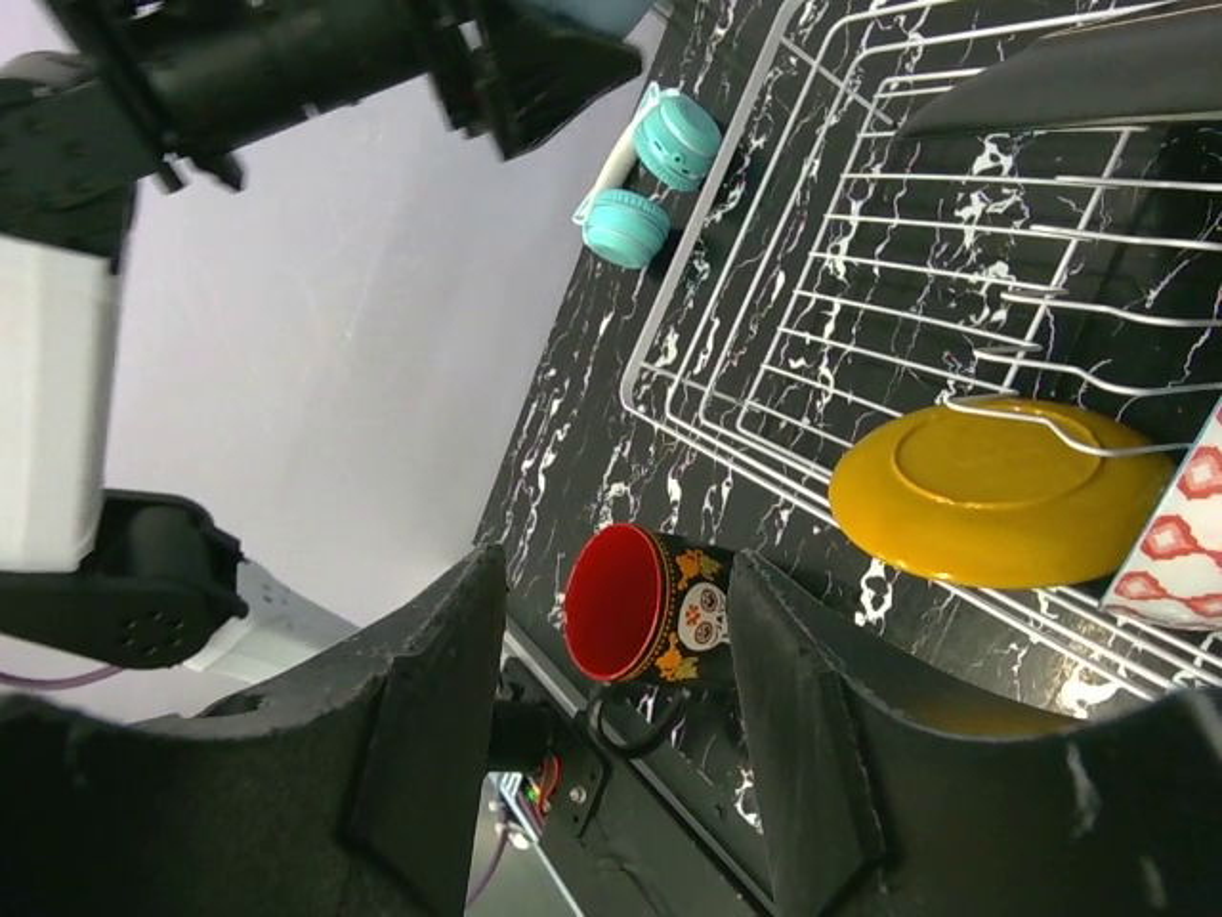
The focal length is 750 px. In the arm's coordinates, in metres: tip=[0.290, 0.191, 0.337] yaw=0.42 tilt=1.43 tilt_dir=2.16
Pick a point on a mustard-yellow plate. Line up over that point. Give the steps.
Mustard-yellow plate: pixel (957, 497)
Where the gripper would land: (1175, 718)
Gap right in the image ≈ -0.024 m
Gap up in the image ≈ 0.086 m
Image right, in the arm's axes = (cos(yaw), sin(yaw)) = (cos(0.42), sin(0.42)) = (0.913, 0.408)
Image up, in the arm's axes = (-sin(yaw), cos(yaw)) = (-0.408, 0.913)
Move = gap right × image right + gap up × image up = -0.024 × (0.913, 0.408) + 0.086 × (-0.408, 0.913) = (-0.057, 0.069) m
Goal = tip + move = (0.290, 0.191) + (-0.057, 0.069) = (0.233, 0.260) m
Length of the move = √((-0.057)² + 0.069²) = 0.089 m
Lined up before moving (within 0.02 m)? 0.089 ≥ 0.02, so no
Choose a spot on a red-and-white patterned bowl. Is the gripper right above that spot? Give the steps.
Red-and-white patterned bowl: pixel (1169, 583)
Where the gripper would land: (1175, 718)
Gap right in the image ≈ 0.043 m
Gap up in the image ≈ 0.027 m
Image right, in the arm's axes = (cos(yaw), sin(yaw)) = (cos(0.42), sin(0.42)) = (0.913, 0.408)
Image up, in the arm's axes = (-sin(yaw), cos(yaw)) = (-0.408, 0.913)
Move = gap right × image right + gap up × image up = 0.043 × (0.913, 0.408) + 0.027 × (-0.408, 0.913) = (0.028, 0.042) m
Goal = tip + move = (0.290, 0.191) + (0.028, 0.042) = (0.318, 0.233) m
Length of the move = √(0.028² + 0.042²) = 0.050 m
Lined up (within 0.02 m)? 0.050 ≥ 0.02, so no
